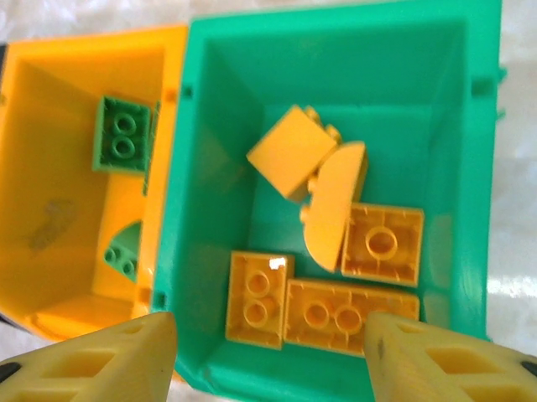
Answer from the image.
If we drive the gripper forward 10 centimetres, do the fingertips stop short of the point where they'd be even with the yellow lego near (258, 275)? no
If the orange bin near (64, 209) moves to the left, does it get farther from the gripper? yes
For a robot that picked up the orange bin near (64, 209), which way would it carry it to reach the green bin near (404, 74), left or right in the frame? right
